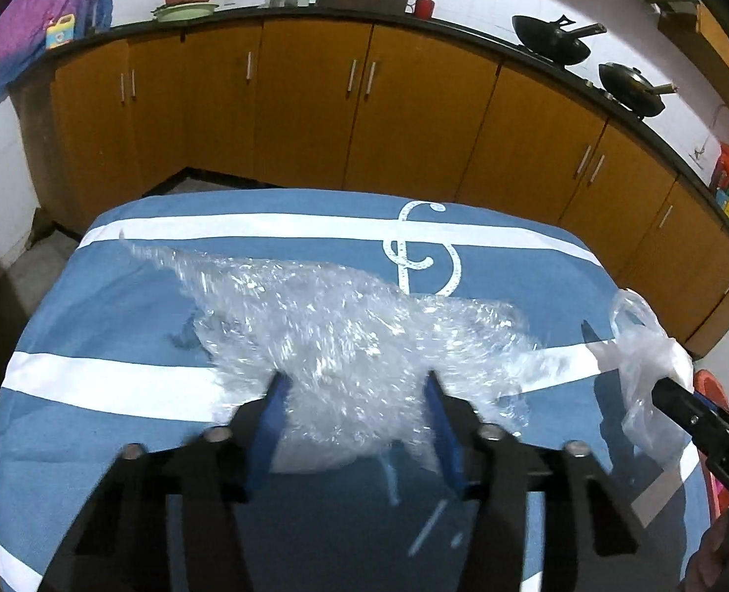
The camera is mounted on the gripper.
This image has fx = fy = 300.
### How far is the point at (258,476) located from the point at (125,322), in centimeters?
12.7 centimeters

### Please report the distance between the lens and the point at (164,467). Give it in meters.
0.060 meters

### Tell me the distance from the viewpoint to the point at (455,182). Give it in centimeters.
89.7 centimeters

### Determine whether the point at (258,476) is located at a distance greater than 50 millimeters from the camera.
yes

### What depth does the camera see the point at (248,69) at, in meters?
0.765 meters

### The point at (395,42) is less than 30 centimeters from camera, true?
no

